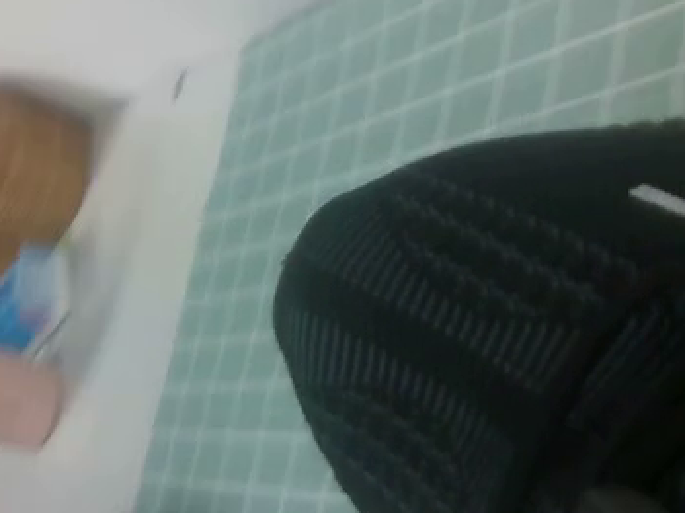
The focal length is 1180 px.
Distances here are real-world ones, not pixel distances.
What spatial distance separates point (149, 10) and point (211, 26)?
63 mm

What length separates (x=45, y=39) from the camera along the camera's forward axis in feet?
4.26

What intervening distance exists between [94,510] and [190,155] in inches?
15.45

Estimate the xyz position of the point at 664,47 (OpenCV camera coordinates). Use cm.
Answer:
(17.4, -11.3, 68.3)

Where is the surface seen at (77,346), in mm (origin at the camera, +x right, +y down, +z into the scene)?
(-319, 107, 1403)

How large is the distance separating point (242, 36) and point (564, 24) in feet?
1.61

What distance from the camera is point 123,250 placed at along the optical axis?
1368 mm

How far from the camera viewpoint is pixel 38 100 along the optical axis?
5.126ft

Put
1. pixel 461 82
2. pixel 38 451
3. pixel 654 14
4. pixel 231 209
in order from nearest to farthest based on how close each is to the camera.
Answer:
1. pixel 654 14
2. pixel 461 82
3. pixel 231 209
4. pixel 38 451

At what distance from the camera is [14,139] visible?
60.51 inches

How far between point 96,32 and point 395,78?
44.6 centimetres

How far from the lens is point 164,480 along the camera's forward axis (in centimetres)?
105.5

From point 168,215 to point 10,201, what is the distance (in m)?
0.38

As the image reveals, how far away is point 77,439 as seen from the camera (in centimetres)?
129.7

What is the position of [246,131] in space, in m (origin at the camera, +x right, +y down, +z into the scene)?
(-0.092, -0.120, 1.145)

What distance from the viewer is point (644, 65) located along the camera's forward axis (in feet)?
2.27

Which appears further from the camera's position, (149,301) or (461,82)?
(149,301)

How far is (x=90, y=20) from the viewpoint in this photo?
121.7 cm

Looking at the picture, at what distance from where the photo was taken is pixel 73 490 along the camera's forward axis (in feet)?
4.12

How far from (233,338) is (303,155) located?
17.0 centimetres

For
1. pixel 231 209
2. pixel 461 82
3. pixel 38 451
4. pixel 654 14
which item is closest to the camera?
pixel 654 14

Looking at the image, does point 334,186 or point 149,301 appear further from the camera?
point 149,301
